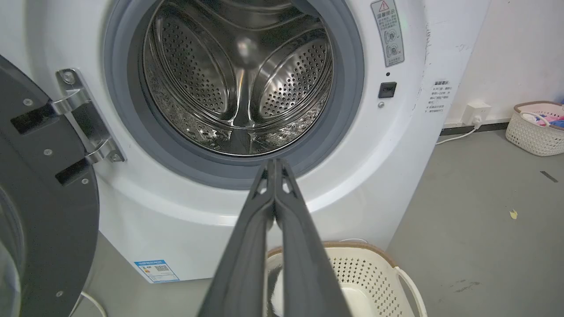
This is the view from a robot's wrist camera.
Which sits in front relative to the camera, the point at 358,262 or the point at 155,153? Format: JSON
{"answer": "point at 155,153"}
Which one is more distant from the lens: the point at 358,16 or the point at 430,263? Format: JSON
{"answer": "point at 430,263"}
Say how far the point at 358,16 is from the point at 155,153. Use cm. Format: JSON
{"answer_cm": 33.4}
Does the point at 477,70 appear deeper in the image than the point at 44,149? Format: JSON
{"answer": true}
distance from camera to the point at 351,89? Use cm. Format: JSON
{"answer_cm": 29.1}
